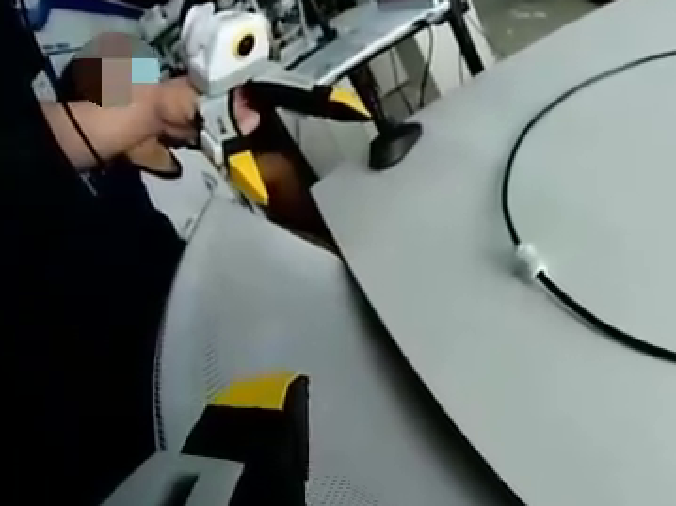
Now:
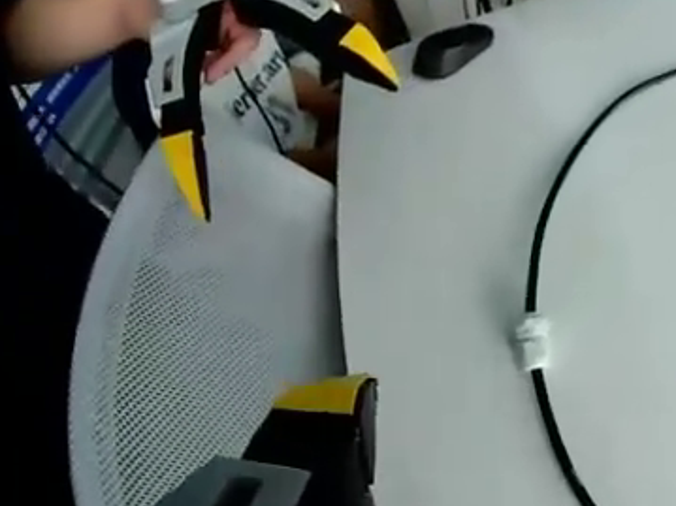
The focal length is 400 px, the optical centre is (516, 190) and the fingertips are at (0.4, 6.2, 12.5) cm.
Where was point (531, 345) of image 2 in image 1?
[528, 261]
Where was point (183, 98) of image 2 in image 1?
[236, 136]
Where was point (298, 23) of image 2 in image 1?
[294, 95]
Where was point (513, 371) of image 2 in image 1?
[522, 285]
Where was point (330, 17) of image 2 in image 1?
[317, 88]
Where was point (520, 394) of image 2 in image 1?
[534, 293]
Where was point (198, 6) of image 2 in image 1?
[229, 87]
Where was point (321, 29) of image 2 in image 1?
[313, 95]
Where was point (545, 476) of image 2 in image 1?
[576, 333]
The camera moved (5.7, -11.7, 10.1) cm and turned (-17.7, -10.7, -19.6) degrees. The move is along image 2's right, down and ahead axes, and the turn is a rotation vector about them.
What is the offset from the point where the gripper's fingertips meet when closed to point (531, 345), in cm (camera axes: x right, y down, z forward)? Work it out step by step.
Same point in image 1: (528, 261)
Lens distortion: small
With the camera's turn undone = (528, 261) rotated by (17.7, 10.7, 19.6) degrees = (599, 152)
Shift in y = 152 - 345 = -193 px
Pixels from centre = 152 - 190 = -38 px
Depth = (focal length × move down - pixels from centre × move ahead) / shift = (400 × (-11.7) - (-38) × 10.1) / (-193) = (-4680 - (-383.8)) / (-193) = -4296.2 / (-193) = 22.3 cm
Right of the camera ≈ 0.8 cm
Down from the camera ≈ 9.1 cm
Offset = (right, down, depth) - fingertips = (0.8, 9.1, 22.3) - (0.4, 6.2, 12.5) = (0.4, 2.9, 9.8) cm
Is that point where the fingertips would close? no
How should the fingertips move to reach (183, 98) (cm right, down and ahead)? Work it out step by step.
Same point in image 1: (236, 136)
Lens distortion: too large to triangulate
Estimated depth ≈ 15.8 cm
Right of the camera ≈ -18.3 cm
Down from the camera ≈ -5.0 cm
Offset = (right, down, depth) - fingertips = (-18.3, -5.0, 15.8) - (0.4, 6.2, 12.5) = (-18.7, -11.2, 3.3) cm
Is that point where the fingertips would close? no
